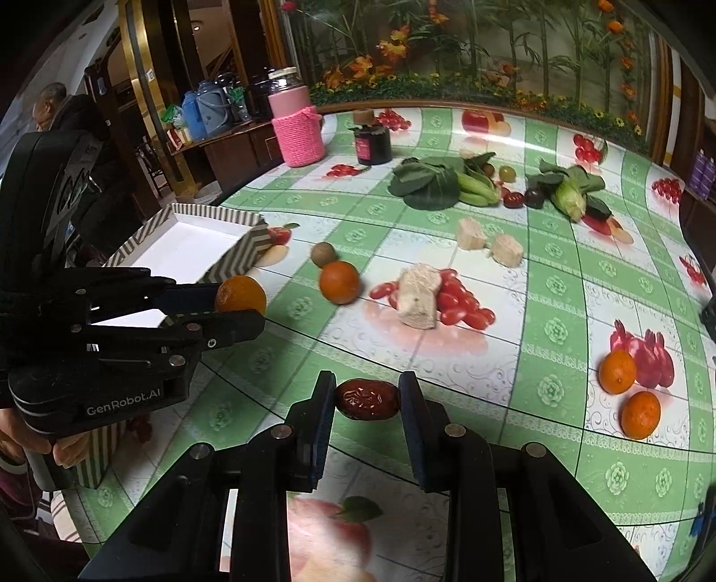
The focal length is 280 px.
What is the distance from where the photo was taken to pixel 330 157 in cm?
44.7

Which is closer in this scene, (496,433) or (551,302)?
(496,433)

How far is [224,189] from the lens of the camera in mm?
1483

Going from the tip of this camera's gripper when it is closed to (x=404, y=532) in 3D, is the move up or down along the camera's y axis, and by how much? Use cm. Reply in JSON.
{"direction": "down", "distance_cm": 7.8}

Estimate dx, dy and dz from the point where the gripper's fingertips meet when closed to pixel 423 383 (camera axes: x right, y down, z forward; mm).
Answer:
(34, 9, 33)

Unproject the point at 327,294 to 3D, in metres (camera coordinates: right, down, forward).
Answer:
(-0.027, -0.010, 0.199)

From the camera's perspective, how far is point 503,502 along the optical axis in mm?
105

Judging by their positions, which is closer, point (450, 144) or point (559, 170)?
point (559, 170)

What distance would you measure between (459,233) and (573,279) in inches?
4.58

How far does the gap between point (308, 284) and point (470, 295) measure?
13.2 centimetres

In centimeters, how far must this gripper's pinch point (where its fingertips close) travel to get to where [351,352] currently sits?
5.6

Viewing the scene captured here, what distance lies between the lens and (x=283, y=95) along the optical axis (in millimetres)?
331

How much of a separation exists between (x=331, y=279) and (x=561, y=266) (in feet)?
0.680

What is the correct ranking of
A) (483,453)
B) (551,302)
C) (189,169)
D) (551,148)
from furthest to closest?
(189,169)
(551,148)
(551,302)
(483,453)

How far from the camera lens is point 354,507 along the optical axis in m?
0.118

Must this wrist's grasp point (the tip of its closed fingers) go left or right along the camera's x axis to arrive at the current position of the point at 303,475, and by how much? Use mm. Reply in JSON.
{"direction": "left", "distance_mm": 18}

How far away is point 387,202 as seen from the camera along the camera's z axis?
30.2cm

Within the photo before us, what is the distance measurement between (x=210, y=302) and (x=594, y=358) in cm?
27.1

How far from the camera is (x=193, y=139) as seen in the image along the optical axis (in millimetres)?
1253

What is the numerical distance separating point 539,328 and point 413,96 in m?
1.203

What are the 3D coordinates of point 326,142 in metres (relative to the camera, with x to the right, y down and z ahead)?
(-0.083, -0.356, 0.510)

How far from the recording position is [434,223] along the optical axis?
0.870 ft

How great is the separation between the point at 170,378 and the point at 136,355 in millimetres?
22

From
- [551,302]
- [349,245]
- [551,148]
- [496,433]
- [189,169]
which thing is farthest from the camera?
[189,169]

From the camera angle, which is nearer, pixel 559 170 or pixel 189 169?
pixel 559 170

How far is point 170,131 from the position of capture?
4.072 feet

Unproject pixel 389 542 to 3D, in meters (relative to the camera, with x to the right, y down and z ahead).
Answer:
(0.012, 0.119, 0.102)
